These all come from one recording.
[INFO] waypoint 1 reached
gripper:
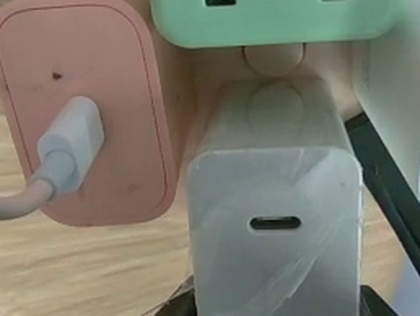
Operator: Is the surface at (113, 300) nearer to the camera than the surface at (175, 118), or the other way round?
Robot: the surface at (175, 118)
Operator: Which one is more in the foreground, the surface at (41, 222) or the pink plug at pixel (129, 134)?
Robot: The pink plug at pixel (129, 134) is closer to the camera.
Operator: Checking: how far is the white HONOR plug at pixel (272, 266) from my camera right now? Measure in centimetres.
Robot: The white HONOR plug at pixel (272, 266) sits about 10.5 cm away.
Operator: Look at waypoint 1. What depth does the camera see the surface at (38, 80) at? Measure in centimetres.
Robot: Its depth is about 11.0 cm.
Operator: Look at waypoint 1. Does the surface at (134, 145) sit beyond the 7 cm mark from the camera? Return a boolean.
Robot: True
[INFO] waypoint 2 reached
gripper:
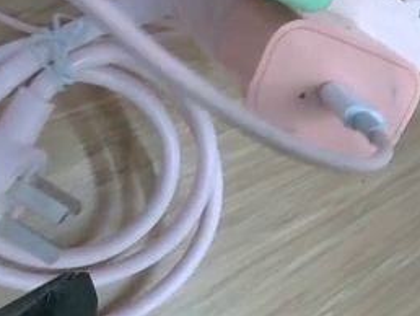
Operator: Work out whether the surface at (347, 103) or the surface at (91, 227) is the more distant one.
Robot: The surface at (91, 227).
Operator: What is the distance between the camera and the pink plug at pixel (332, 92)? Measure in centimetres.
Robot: Roughly 14.7 cm from the viewpoint.
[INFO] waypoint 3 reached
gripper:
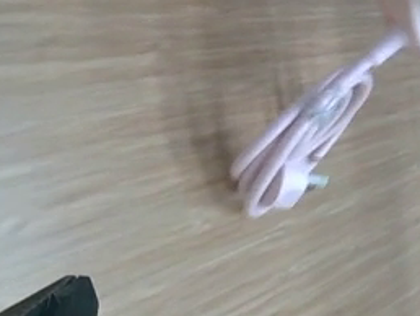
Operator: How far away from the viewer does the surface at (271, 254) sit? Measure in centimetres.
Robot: It's 39.2 cm away.
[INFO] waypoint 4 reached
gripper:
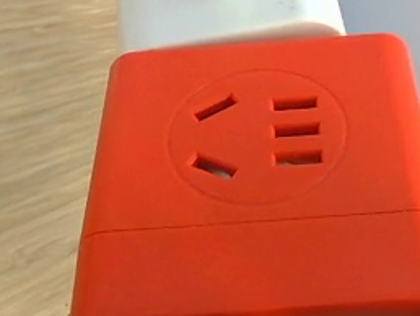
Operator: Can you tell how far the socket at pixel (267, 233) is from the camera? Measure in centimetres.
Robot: The camera is 9.4 cm from the socket at pixel (267, 233).
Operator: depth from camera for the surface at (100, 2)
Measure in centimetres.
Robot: 42.6 cm or so.
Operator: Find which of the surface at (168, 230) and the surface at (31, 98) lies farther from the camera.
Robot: The surface at (31, 98) is more distant.
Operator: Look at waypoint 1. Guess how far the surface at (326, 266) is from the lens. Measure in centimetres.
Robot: The camera is 10.4 cm from the surface at (326, 266).
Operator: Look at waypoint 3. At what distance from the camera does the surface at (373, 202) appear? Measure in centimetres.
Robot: 47.4 cm.
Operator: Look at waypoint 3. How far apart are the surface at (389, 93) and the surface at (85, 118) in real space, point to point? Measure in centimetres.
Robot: Roughly 27.2 cm in a straight line.
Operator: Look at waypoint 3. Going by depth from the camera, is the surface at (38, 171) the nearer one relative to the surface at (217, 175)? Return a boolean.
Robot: True
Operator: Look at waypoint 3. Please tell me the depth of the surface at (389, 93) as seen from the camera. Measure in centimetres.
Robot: Depth: 49.1 cm.
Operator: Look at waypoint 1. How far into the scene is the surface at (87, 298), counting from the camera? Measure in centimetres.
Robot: About 29.7 cm.
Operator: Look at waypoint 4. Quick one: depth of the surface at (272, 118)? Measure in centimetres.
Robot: It's roughly 10.9 cm from the lens.
